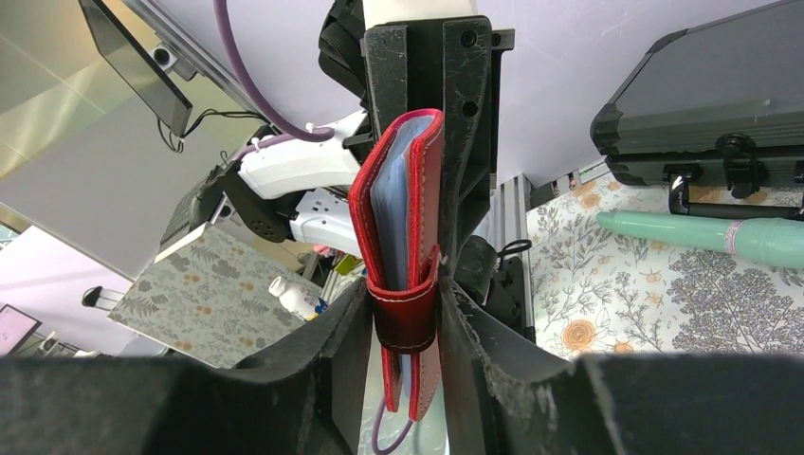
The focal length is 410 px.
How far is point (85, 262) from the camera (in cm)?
264.7
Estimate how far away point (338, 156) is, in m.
0.382
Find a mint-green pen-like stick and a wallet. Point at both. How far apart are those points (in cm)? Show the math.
Mint-green pen-like stick: at (763, 239), depth ≈ 36.8 cm
Wallet: at (394, 190), depth ≈ 11.5 cm
Difference across the image ≈ 32.9 cm
Depth difference = 36.8 - 11.5 = 25.3 cm
Distance = √(difference across the image² + depth difference²) = √(32.9² + 25.3²) = 41.5 cm
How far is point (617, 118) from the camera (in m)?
0.500
